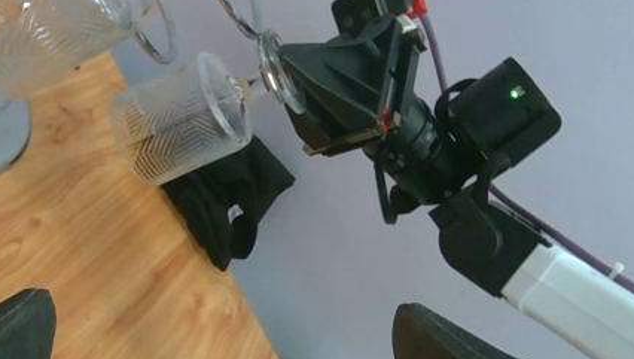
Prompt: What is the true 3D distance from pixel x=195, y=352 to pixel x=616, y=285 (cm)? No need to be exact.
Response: Roughly 37 cm.

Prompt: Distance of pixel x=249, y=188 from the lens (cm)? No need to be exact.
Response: Roughly 71 cm.

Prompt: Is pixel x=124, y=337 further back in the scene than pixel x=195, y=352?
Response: No.

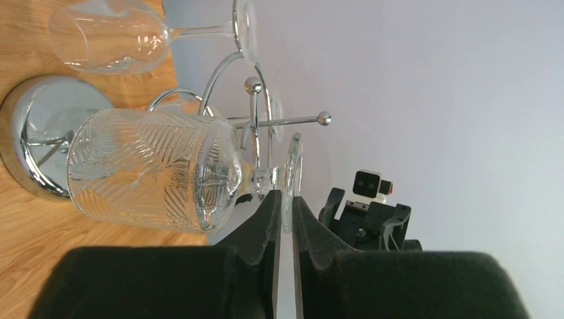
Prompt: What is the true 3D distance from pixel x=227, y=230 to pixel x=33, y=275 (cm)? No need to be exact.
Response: Roughly 48 cm.

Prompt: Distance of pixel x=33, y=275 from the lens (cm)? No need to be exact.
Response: Roughly 29 cm.

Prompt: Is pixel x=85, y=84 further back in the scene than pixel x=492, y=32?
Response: No.

